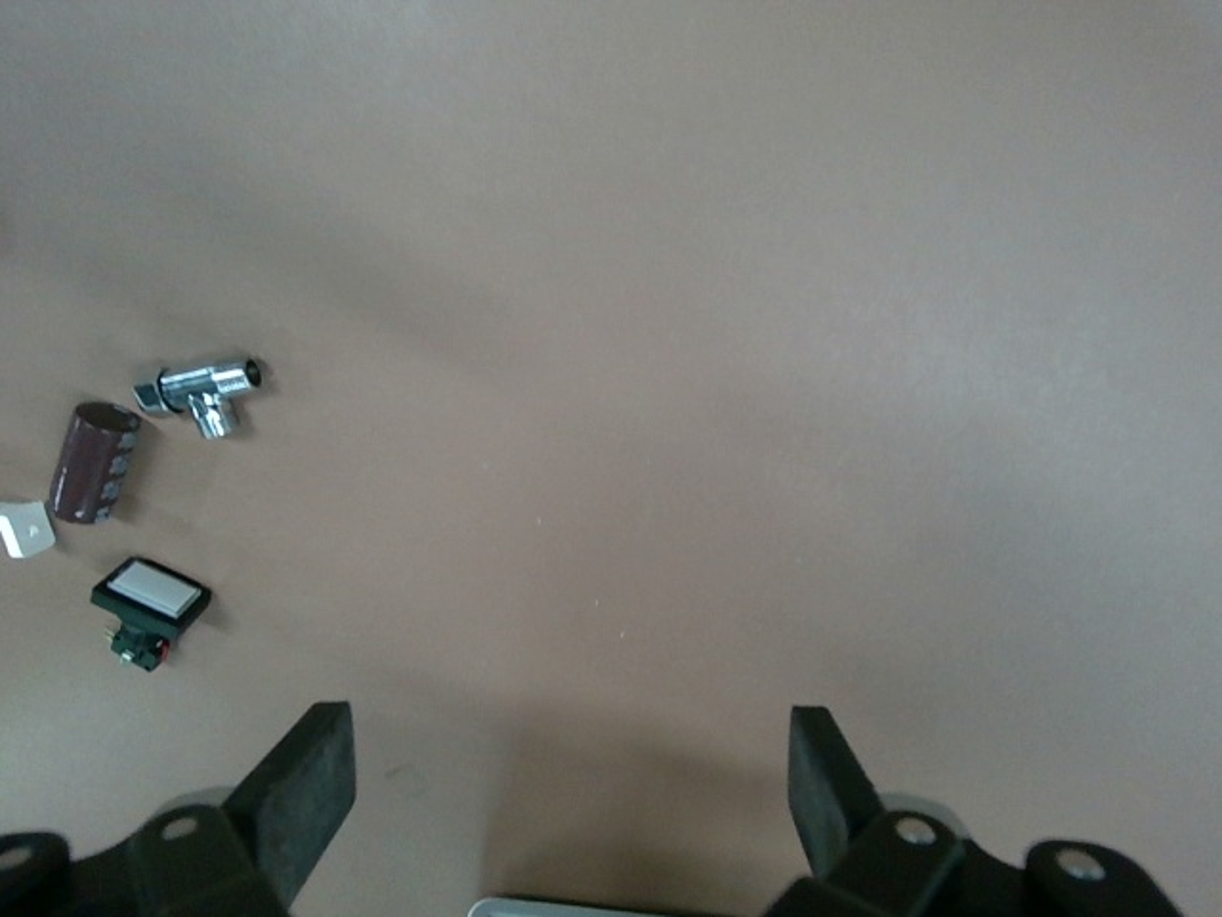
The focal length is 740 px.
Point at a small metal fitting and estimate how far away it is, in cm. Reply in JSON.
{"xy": [201, 390], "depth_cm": 37.4}
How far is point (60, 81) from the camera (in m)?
0.346
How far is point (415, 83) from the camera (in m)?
0.343
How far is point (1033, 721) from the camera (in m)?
0.449
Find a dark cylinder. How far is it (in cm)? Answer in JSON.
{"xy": [100, 440], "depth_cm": 37.8}
